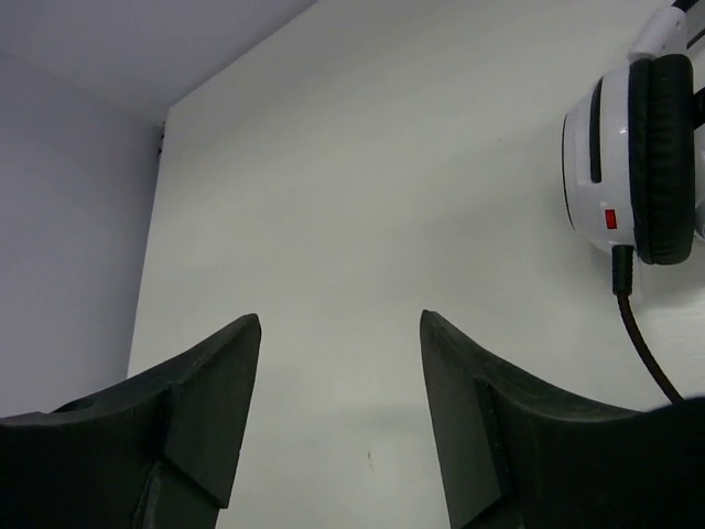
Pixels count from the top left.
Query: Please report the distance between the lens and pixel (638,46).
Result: 23.0 cm
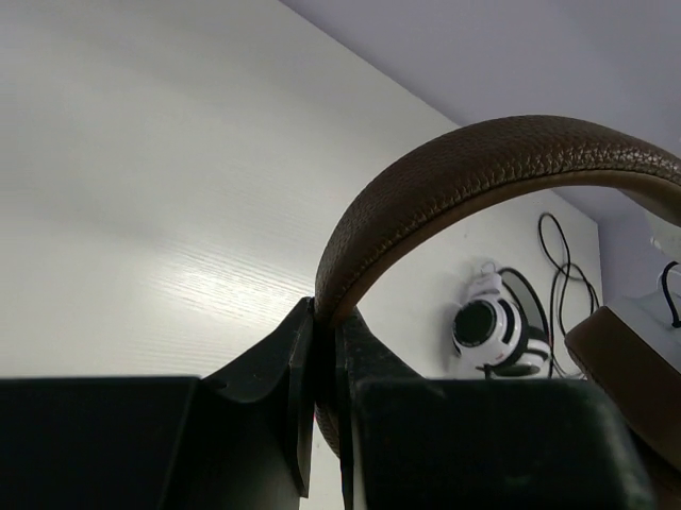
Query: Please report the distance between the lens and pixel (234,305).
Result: 40.6 cm
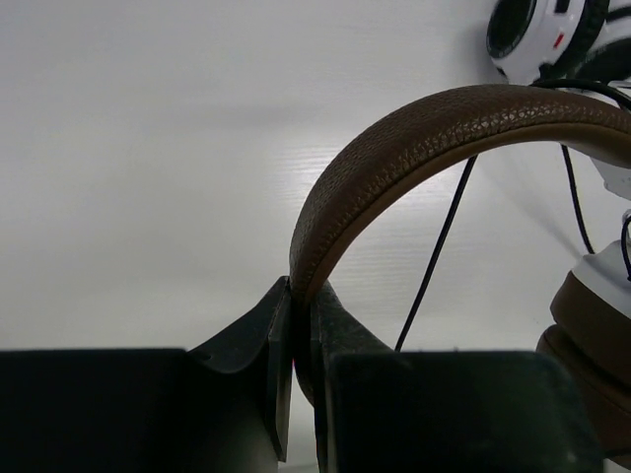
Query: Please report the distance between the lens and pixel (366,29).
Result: 36.5 cm
